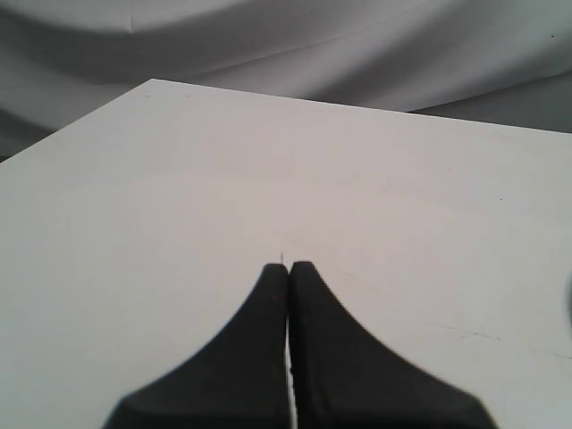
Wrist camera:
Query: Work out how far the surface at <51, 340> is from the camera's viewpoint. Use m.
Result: 0.31 meters
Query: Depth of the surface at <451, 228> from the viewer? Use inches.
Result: 17 inches
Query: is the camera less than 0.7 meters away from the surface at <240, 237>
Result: yes
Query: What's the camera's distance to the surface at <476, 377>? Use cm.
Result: 30 centimeters
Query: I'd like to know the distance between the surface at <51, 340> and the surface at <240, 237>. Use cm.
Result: 17 centimeters
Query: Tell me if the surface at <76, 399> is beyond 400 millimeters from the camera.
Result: no
